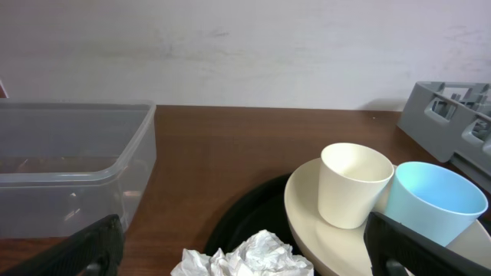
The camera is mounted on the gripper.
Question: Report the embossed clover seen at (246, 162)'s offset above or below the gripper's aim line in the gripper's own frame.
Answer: No embossed clover visible.

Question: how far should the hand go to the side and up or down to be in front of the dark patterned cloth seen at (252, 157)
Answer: Dark patterned cloth not visible.

